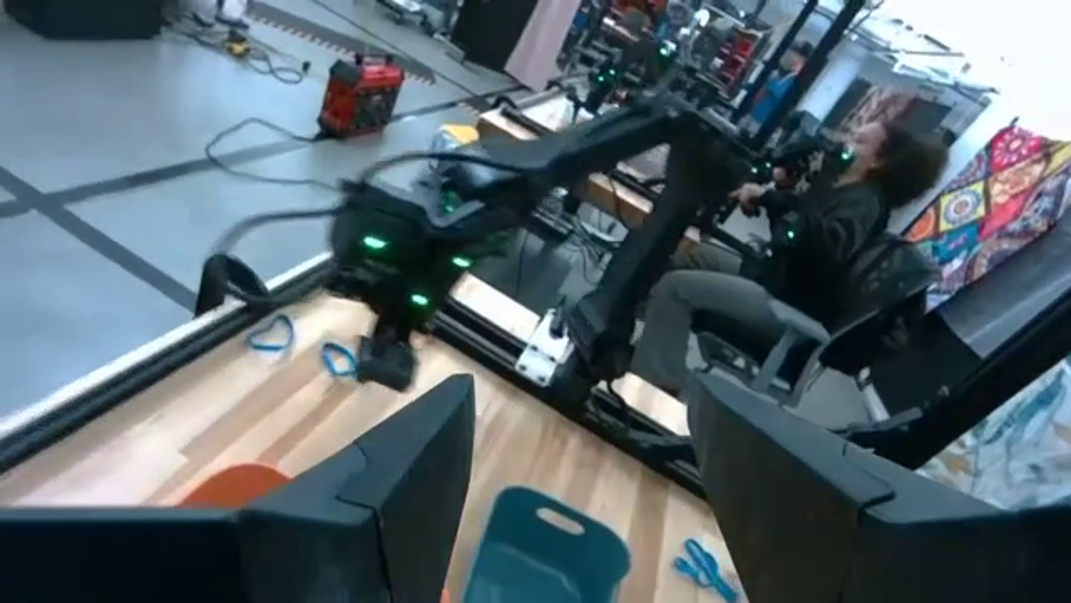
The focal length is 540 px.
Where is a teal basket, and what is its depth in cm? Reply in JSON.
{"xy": [553, 555], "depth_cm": 54.9}
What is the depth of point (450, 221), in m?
0.448
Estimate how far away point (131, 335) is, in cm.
160.0
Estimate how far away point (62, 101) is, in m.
2.356
